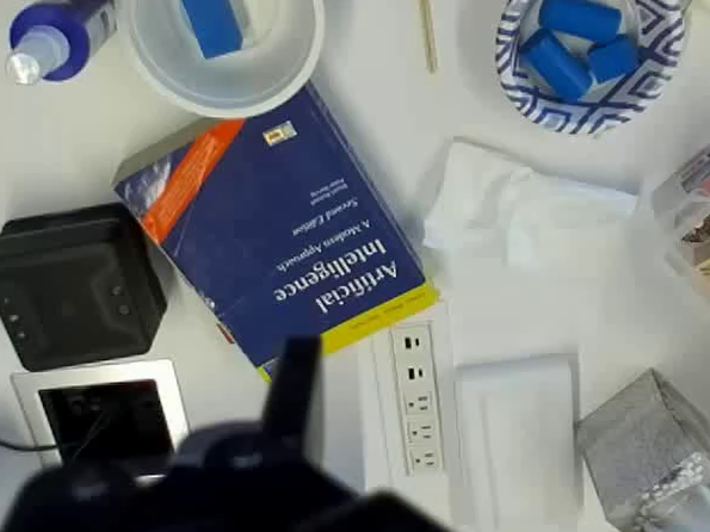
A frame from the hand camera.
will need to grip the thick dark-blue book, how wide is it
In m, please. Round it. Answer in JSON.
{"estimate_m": 0.19}
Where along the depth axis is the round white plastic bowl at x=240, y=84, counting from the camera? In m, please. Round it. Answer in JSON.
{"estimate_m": 0.70}
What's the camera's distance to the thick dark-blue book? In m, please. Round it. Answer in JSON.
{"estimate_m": 0.75}
